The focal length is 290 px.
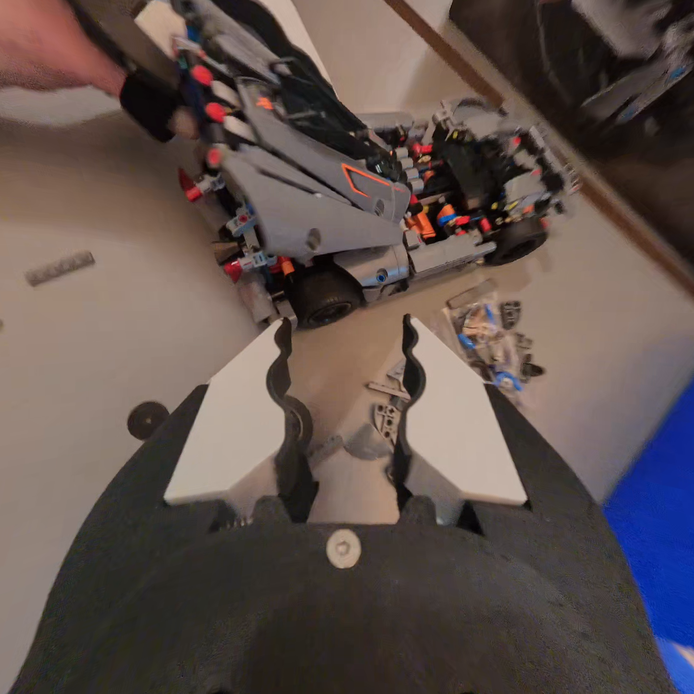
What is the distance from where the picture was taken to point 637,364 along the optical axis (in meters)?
0.25

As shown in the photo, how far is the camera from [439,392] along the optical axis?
3.48 inches

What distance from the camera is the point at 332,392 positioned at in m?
0.21

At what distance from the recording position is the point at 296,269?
7.31 inches

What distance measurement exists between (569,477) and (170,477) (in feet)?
0.29

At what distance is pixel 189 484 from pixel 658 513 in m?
0.27

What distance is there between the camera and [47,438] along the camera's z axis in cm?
17.9

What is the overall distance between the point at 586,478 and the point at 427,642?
9.98 inches

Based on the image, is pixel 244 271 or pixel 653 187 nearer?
pixel 244 271

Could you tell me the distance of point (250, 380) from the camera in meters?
0.09

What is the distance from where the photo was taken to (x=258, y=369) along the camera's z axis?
0.316 feet

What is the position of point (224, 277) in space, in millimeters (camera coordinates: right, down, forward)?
(-91, -52, 215)

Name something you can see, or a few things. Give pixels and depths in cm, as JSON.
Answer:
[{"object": "pale table", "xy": [94, 356], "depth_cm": 19.2}, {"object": "grey lego car", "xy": [375, 210], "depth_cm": 15.7}]

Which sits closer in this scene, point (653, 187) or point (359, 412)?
point (359, 412)

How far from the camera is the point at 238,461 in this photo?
0.07 metres

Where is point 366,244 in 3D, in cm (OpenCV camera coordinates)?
(1.0, -5.3, 14.9)

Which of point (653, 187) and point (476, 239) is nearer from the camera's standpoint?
point (476, 239)

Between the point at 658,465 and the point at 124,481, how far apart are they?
12.21 inches
